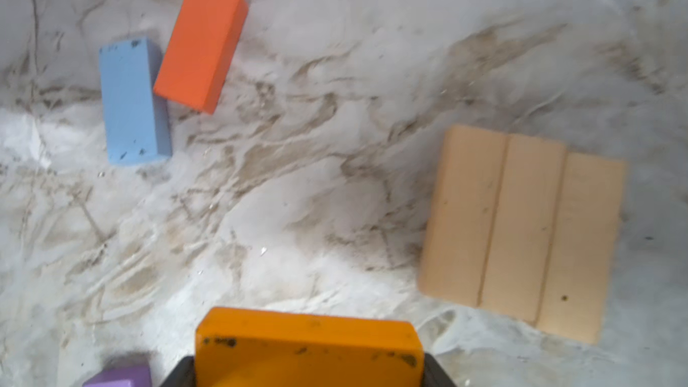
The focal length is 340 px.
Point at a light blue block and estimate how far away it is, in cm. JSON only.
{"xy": [129, 59], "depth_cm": 18.2}
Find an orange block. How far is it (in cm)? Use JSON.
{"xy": [210, 19], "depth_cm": 17.6}
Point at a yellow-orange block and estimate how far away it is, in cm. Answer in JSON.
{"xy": [301, 380], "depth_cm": 8.3}
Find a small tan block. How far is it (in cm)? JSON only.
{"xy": [592, 195], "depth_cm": 14.8}
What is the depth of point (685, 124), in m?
0.16
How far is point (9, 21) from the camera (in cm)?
21.0
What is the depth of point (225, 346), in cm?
8.5
